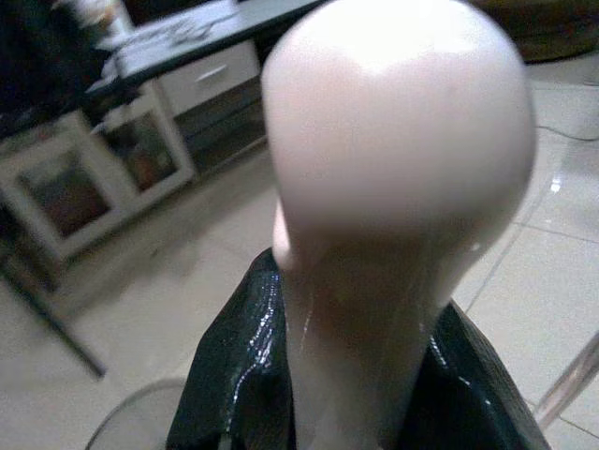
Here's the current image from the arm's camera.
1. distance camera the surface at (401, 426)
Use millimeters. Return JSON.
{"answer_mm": 62}
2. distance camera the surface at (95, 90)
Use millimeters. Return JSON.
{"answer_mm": 787}
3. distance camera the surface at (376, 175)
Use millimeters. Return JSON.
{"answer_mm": 53}
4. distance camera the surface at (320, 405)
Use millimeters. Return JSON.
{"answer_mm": 62}
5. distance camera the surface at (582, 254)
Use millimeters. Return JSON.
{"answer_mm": 909}
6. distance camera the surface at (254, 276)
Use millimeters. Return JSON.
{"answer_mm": 69}
